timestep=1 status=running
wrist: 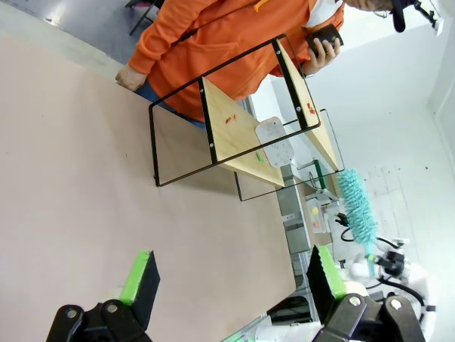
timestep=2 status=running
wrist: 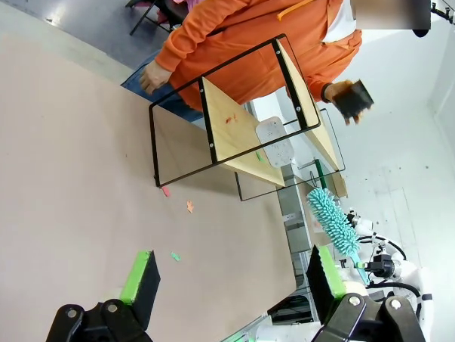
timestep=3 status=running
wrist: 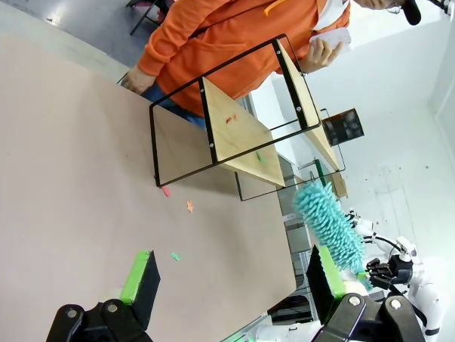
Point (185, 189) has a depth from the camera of 25 in.
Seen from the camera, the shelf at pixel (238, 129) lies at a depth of 25 in.
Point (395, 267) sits 25 in from the camera.
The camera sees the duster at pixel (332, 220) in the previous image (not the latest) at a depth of 35 in.
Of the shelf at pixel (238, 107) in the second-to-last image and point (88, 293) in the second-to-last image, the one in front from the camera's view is point (88, 293) in the second-to-last image.
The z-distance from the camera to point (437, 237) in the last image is 82 in.
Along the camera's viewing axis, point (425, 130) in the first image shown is 98 in out.
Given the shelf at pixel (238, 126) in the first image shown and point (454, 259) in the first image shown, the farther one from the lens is point (454, 259) in the first image shown.
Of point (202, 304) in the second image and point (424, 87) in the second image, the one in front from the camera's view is point (202, 304) in the second image.
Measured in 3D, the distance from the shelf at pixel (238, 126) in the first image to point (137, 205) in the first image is 12 in.
